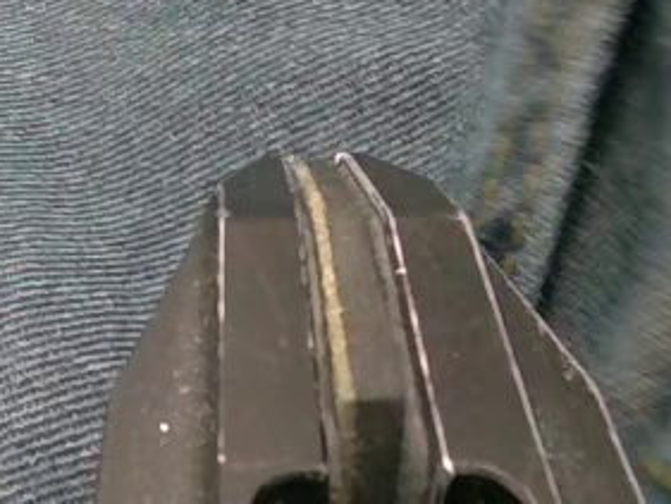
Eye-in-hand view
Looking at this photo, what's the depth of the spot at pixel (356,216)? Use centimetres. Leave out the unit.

7.3

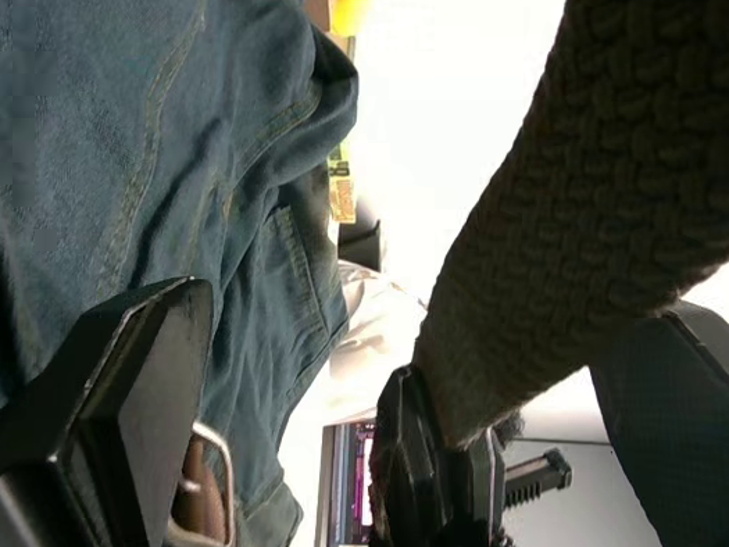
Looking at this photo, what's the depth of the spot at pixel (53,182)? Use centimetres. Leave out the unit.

12.5

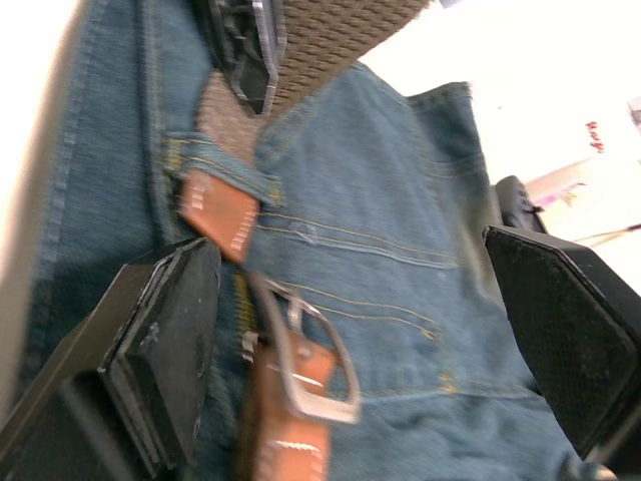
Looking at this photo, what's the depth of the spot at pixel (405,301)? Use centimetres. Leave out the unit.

21.5

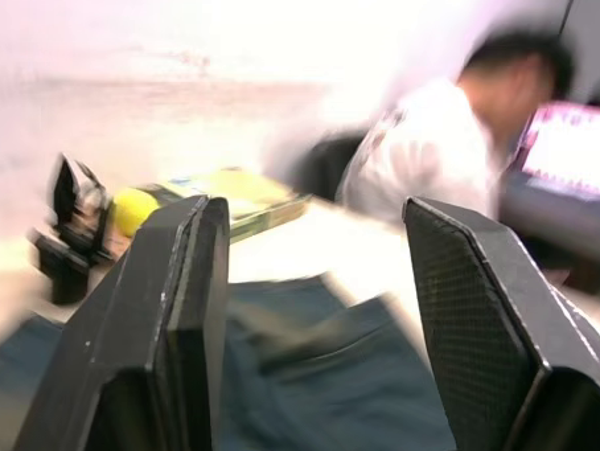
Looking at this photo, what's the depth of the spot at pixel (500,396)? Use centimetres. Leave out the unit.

6.6

